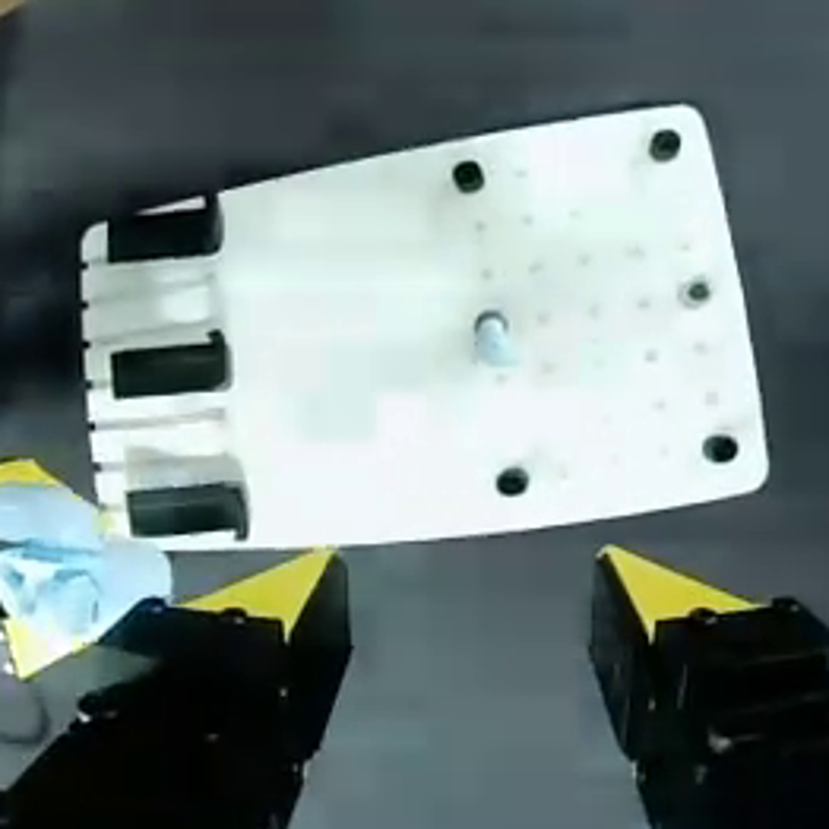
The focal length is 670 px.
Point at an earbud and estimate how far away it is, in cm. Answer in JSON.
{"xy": [492, 340], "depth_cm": 25.5}
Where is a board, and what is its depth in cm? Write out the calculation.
Position in the image: (593, 406)
Endpoints: (382, 155), (442, 536)
Apparent size = √((442 − 382)² + (536 − 155)²) = 386 px
Physical size ≈ 15.9 cm
Distance = focal length × physical size ÷ apparent size = 670 × 15.9 ÷ 386 = 27.6 cm
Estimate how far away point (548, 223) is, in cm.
26.5
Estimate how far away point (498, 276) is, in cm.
26.5
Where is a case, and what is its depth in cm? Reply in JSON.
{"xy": [58, 567], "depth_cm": 13.6}
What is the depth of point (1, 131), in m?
0.321
